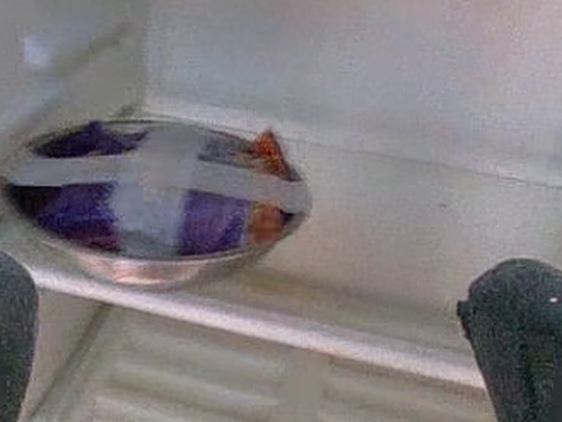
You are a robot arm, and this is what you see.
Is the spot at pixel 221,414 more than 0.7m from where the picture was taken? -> No
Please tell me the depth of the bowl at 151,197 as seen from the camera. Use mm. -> 317mm
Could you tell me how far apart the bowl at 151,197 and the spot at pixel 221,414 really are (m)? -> 0.198m
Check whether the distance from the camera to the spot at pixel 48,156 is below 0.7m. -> Yes
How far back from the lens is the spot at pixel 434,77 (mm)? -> 480mm
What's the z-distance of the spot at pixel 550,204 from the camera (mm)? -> 504mm
